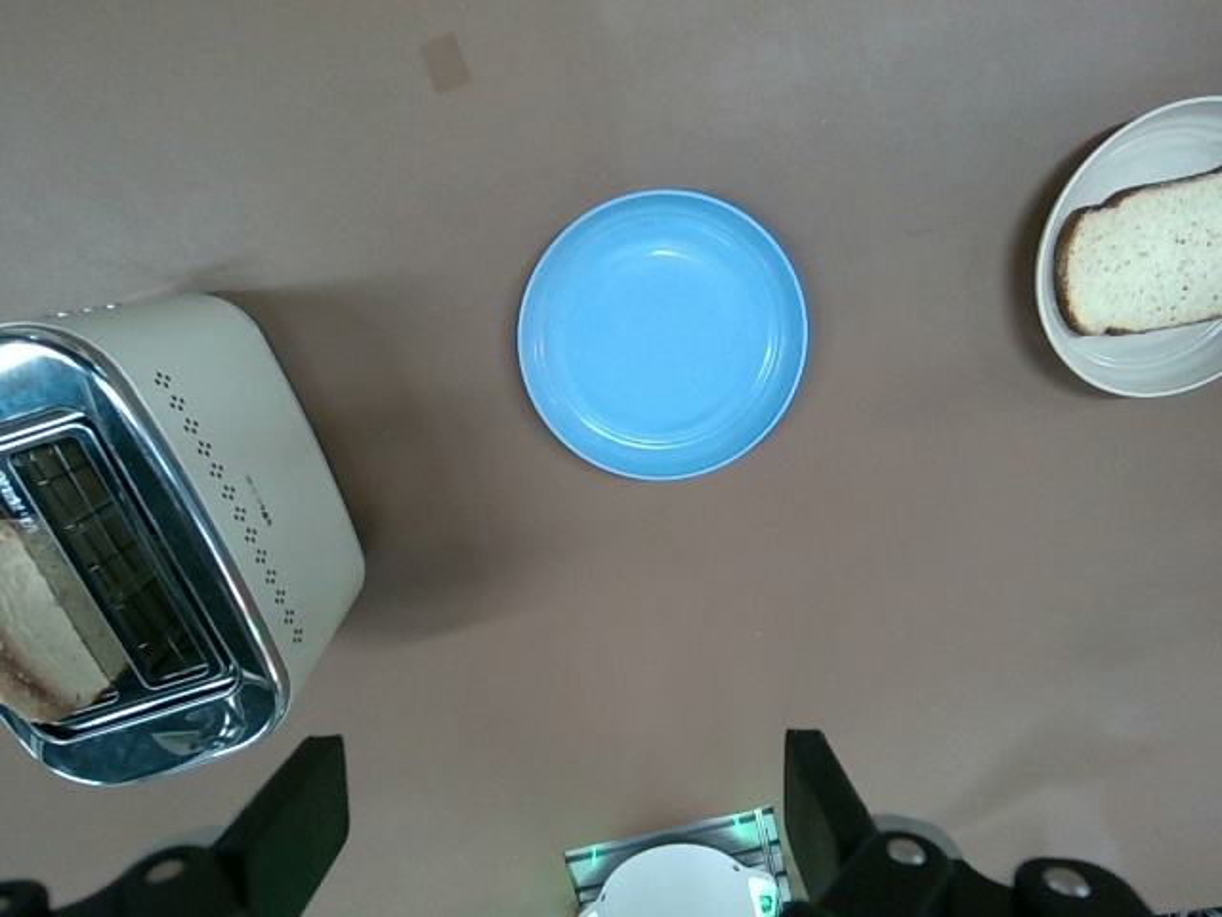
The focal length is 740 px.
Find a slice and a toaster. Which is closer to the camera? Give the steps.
Slice: at (1138, 256), depth ~ 51.0 cm
Toaster: at (163, 459), depth ~ 35.7 cm
Depths: 35.7 < 51.0
Closer to the camera: toaster
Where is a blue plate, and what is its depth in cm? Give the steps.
Pixel: (663, 310)
Endpoints: (662, 191), (662, 478)
Apparent size = 478 - 191 = 287 px
Physical size ~ 19.8 cm
Distance = focal length * physical size / apparent size = 740 * 19.8 / 287 = 51.1 cm
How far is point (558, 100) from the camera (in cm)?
47.6
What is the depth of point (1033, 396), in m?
0.56
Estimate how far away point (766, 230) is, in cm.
50.9
